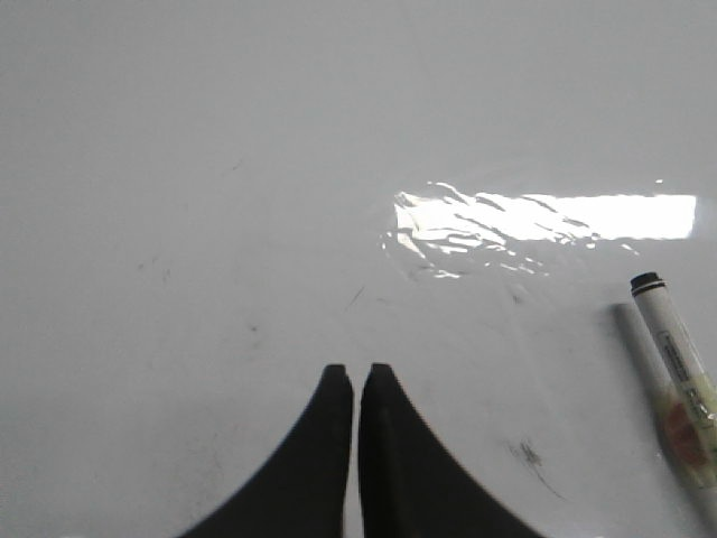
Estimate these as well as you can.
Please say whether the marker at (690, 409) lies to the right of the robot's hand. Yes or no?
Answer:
Yes
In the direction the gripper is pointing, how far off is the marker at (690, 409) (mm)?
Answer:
112
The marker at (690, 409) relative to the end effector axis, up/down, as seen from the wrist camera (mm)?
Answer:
87 down
